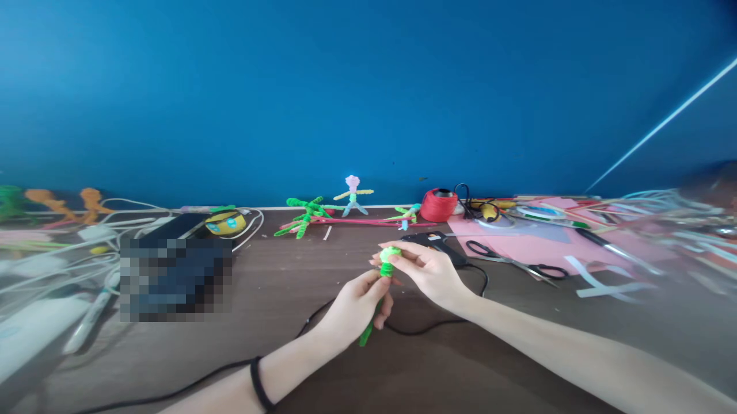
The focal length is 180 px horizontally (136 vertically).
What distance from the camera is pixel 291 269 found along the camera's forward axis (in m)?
0.314

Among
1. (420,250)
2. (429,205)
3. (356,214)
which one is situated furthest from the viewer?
(356,214)

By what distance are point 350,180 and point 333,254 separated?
0.213 metres

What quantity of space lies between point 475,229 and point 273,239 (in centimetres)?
43.8

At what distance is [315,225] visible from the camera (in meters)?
0.422

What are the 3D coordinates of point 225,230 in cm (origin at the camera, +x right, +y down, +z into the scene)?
(-27.2, 5.7, 36.6)

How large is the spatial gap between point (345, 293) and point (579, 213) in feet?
1.958

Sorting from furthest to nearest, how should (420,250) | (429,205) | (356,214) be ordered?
(356,214) > (429,205) > (420,250)

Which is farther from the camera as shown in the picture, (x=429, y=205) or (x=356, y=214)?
(x=356, y=214)

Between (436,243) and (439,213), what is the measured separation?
10.3 centimetres

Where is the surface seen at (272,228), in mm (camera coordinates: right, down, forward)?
(-200, 59, 413)

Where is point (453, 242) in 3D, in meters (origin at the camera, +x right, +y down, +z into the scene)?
(0.187, 0.093, 0.378)

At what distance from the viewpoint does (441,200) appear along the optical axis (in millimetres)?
393

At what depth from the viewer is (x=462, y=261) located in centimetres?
31.1

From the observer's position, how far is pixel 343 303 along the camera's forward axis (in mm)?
209

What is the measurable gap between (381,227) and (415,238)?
0.284 feet

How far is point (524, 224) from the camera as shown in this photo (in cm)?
42.3

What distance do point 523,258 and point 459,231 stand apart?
117 mm

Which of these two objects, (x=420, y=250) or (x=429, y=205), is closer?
(x=420, y=250)

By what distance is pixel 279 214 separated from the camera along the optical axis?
470 mm

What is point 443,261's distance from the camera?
0.223 m

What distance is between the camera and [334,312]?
0.205 m
